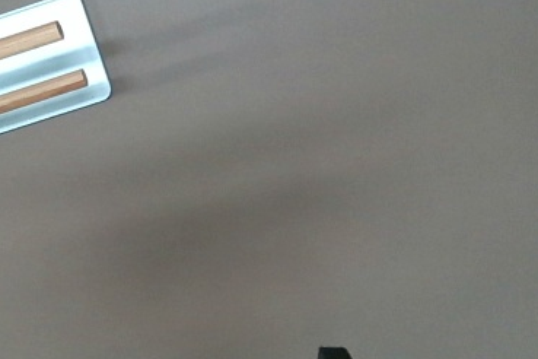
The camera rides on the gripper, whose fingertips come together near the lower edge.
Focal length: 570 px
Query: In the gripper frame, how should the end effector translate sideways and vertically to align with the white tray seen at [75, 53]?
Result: left: 9.9 cm, up: 11.5 cm
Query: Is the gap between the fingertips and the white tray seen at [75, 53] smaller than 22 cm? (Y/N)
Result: N
